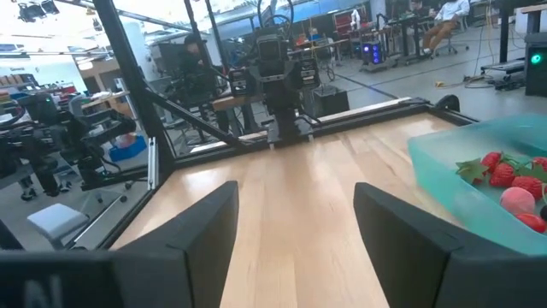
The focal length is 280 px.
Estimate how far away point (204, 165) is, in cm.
78.7
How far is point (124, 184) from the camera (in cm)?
84.1
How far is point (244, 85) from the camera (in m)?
0.60
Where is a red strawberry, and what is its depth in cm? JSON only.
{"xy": [502, 178], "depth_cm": 36.6}
